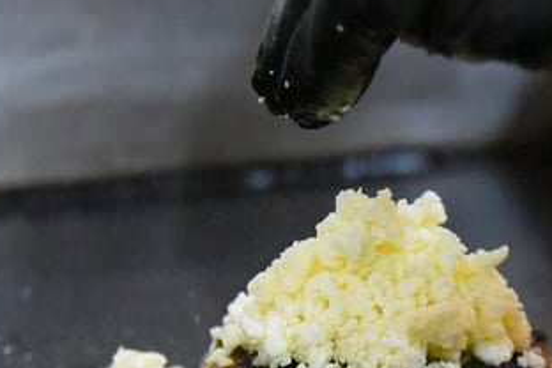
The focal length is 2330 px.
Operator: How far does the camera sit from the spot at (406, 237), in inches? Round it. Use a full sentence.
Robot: The photo places the spot at (406, 237) at a depth of 26 in.
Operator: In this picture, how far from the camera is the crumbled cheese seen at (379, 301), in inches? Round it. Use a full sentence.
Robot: The camera's distance to the crumbled cheese seen at (379, 301) comes out to 25 in.
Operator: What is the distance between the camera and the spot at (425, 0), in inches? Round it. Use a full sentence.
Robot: Measured from the camera, the spot at (425, 0) is 22 in away.
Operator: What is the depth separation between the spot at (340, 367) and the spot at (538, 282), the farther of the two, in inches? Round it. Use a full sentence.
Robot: The additional distance from the camera to the spot at (538, 282), beyond the spot at (340, 367), is 8 in.
